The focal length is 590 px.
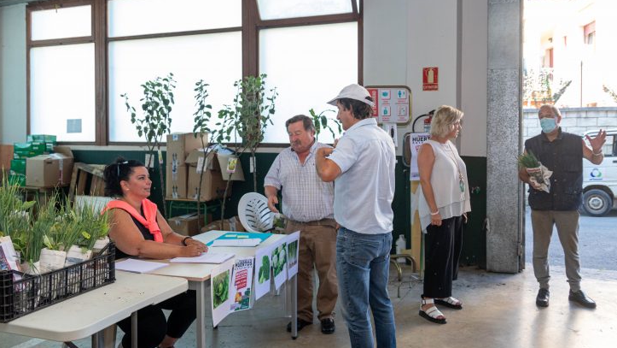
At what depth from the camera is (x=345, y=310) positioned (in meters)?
2.84

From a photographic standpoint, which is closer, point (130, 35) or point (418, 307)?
point (418, 307)

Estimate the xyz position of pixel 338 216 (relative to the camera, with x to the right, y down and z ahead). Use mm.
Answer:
(149, 214, 2942)

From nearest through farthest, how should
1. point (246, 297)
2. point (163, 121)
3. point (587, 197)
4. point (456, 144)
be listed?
point (246, 297)
point (456, 144)
point (163, 121)
point (587, 197)

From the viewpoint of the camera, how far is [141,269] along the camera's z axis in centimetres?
268

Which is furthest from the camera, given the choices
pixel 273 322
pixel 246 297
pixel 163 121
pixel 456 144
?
pixel 163 121

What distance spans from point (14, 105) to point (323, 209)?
5.91 metres

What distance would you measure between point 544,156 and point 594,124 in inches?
275

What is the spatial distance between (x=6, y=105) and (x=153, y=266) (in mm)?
6379

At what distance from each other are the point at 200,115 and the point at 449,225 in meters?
3.65

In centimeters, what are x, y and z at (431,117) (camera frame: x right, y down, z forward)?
(115, -53, 556)

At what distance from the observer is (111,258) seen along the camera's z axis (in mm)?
2396

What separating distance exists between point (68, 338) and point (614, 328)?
11.7ft

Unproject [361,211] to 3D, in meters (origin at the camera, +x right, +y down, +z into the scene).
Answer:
(0.25, 0.18, 2.82)

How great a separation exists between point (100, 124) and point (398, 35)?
388cm

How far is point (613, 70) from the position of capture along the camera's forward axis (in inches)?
521

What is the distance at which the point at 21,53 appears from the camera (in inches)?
308

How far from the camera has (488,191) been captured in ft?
18.2

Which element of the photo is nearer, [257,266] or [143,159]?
[257,266]

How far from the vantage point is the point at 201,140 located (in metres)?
6.52

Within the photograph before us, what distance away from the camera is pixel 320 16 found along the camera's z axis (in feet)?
20.7

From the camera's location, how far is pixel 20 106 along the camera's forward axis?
787 cm

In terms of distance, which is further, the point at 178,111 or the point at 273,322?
the point at 178,111
